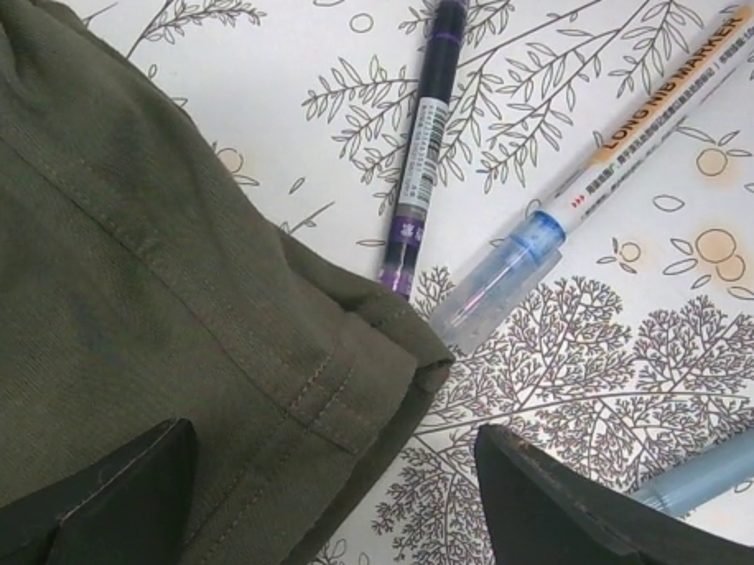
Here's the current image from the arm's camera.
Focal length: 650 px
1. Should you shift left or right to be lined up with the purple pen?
Right.
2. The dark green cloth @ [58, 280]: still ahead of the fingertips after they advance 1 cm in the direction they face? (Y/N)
Y.
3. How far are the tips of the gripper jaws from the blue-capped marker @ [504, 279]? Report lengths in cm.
6.4 cm.
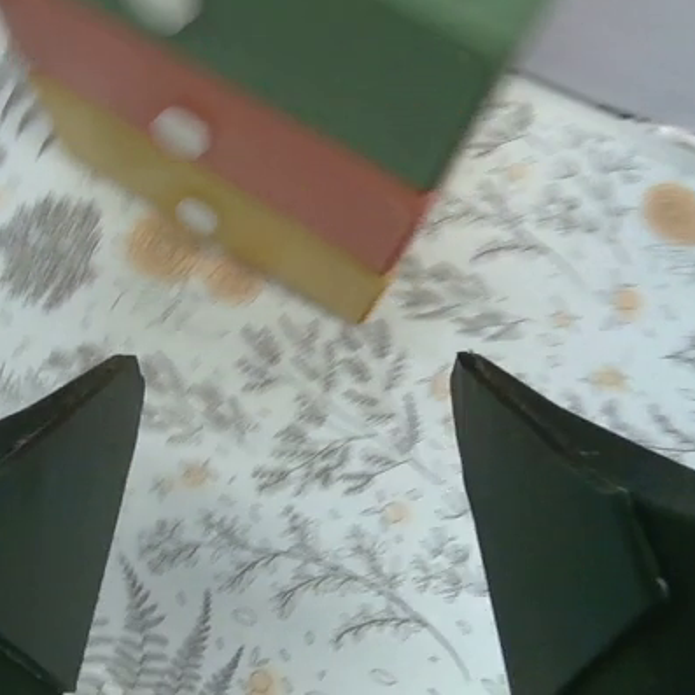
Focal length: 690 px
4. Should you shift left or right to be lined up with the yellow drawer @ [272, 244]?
Left.
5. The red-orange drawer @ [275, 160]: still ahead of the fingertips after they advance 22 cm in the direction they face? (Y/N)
N.
